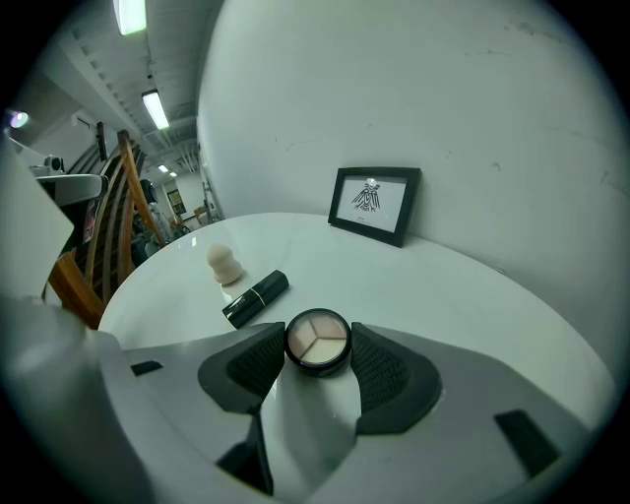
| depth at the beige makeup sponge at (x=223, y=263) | 17.5cm |
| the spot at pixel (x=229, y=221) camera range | 46.8cm |
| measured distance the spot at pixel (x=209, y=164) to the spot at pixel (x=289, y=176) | 234.0cm |
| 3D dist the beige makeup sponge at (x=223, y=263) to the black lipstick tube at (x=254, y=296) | 7.3cm |
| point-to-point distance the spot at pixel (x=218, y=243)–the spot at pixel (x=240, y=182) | 72.0cm |
